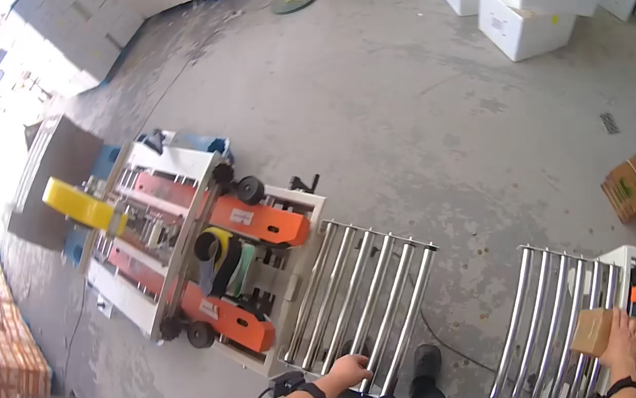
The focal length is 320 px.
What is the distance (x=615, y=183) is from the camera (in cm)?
92.0

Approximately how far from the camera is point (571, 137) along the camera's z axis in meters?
1.164

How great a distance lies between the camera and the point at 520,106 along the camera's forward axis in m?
1.293

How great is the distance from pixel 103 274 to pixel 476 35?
2.176 m

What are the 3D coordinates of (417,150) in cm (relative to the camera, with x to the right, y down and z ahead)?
(46.8, -23.4, 144.1)

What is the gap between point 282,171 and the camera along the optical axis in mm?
1576

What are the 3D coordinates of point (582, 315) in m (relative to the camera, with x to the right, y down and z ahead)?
(0.604, 0.264, 0.501)

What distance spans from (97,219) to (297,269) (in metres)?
0.530

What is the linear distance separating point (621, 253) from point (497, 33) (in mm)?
1425

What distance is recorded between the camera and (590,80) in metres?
1.219

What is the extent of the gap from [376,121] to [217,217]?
1.006m

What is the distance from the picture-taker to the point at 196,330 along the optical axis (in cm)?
74.6

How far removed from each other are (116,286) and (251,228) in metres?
0.488

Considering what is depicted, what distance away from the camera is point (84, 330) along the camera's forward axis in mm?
1763

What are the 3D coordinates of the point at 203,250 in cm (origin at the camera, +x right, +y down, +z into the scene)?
(-27.8, 12.0, 72.5)

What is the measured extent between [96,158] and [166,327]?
2098 mm

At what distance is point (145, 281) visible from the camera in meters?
0.965

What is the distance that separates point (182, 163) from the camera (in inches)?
35.43
